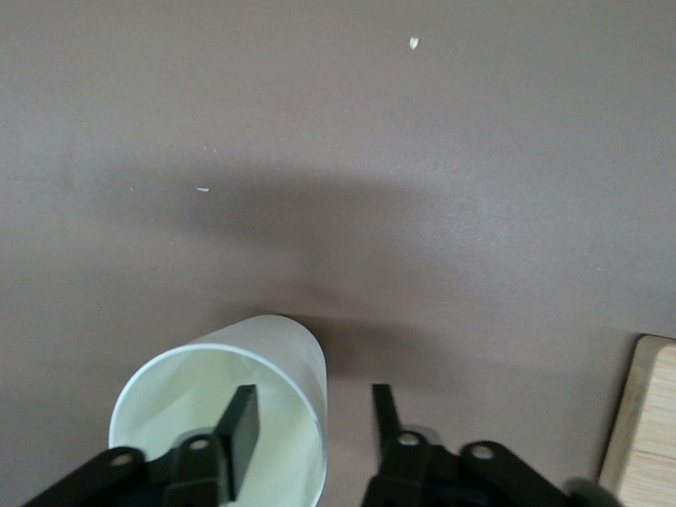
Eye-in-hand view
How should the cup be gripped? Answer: Gently, by its side wall.
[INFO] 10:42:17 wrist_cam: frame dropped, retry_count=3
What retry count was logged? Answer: The logged retry count was 3.
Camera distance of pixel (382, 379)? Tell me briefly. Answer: About 8.3 inches from the camera.
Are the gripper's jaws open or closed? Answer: The gripper's jaws are open.
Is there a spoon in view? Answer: No, there's no spoon.
